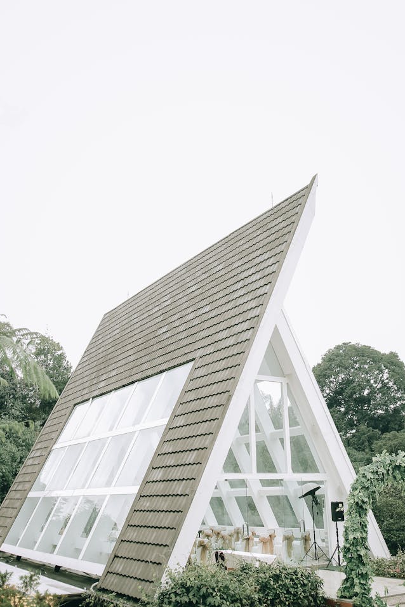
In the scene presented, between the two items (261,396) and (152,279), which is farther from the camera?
(152,279)

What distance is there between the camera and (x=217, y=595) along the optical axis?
535 cm

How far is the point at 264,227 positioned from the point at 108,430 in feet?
13.5

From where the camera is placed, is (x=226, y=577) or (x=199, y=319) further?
(x=199, y=319)

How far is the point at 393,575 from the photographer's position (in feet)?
25.7

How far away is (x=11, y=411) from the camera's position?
86.3ft

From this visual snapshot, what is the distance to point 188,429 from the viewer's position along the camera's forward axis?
6704mm

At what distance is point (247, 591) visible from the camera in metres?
5.57

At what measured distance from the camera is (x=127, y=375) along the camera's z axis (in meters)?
9.50

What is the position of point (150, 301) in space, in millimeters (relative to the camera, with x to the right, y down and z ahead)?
(-1098, -40, 11515)

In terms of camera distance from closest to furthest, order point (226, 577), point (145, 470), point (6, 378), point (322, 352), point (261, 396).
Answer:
point (226, 577) → point (145, 470) → point (261, 396) → point (6, 378) → point (322, 352)

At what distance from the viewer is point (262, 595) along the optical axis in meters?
5.70

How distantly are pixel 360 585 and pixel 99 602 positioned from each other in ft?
9.39

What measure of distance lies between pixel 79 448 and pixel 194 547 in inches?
111

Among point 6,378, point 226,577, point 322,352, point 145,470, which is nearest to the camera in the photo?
point 226,577

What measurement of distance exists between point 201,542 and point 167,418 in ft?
5.89

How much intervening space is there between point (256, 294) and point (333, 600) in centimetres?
376

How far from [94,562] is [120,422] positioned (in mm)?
2104

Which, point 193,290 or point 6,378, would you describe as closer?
point 193,290

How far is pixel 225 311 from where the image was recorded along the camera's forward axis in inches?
311

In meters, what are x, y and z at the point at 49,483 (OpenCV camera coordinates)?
(-2.67, 3.14, 9.62)

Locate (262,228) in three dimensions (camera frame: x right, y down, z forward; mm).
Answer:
(983, -1225, 8919)

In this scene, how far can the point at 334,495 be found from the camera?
846 centimetres
